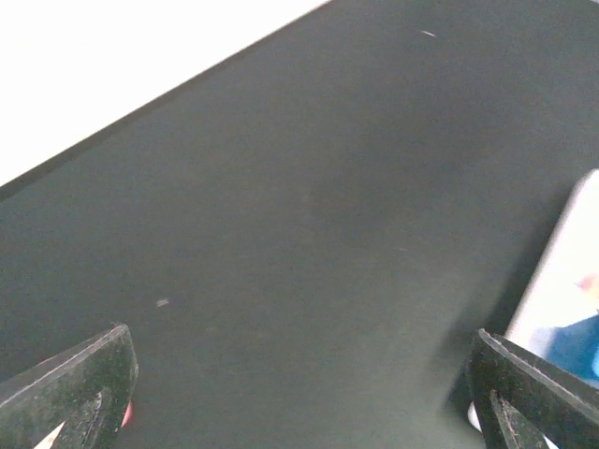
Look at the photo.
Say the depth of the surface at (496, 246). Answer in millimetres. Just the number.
362
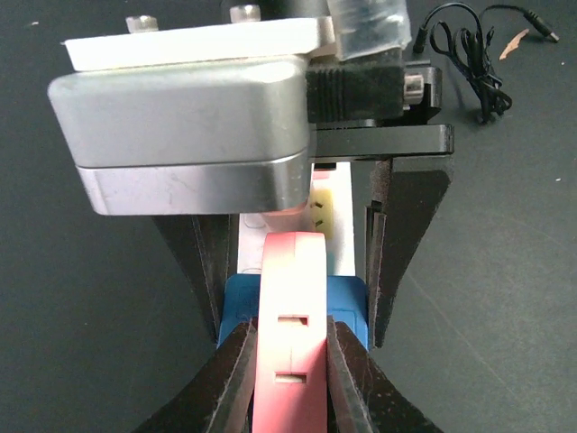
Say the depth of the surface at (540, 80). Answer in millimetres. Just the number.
273
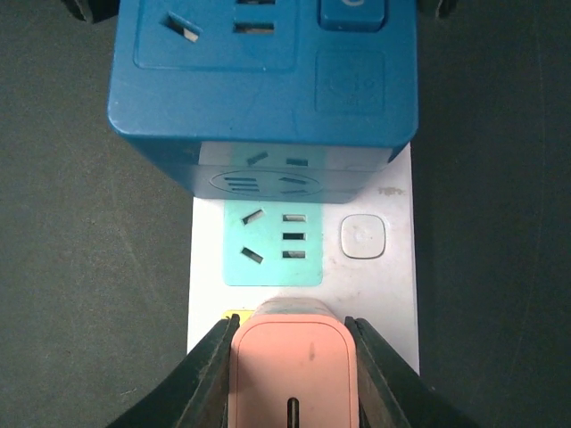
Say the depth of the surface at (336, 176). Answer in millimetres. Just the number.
84
